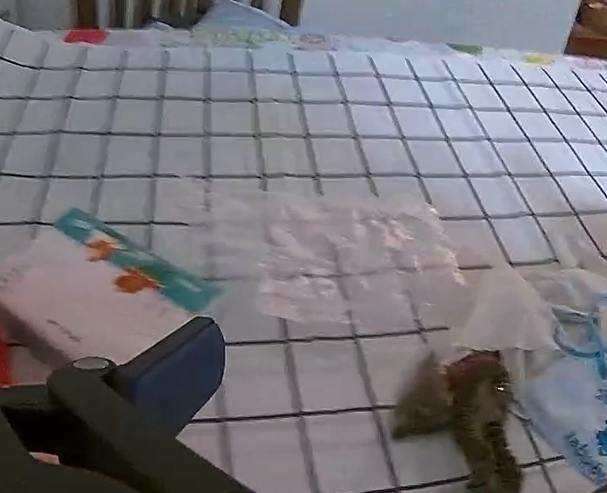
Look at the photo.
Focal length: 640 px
how much behind point (363, 292) is point (418, 92)
Answer in a sentence.
Depth difference is 0.173 metres.
How much further from the camera does point (500, 330) appear to be than point (64, 405)? Tell me briefly.
Around 0.250 metres, I think.
Tell me the distance from the viewpoint to point (247, 111). Tell me briefly.
Somewhere near 0.497 metres.
Depth of point (66, 175) minus depth of point (32, 331)? Tell me briefly.
Looks like 0.114 metres.
Based on this photo, what's the distance between point (32, 331) and point (418, 92)? Tell me briefly.
approx 0.386 metres
I want to know how far point (363, 292) is from point (64, 405). Answer in a sentence.
I'd say 0.293 metres.
What is the true 3D distance from point (247, 111) to point (66, 175)? Tell me briefly.
Close to 0.155 metres.
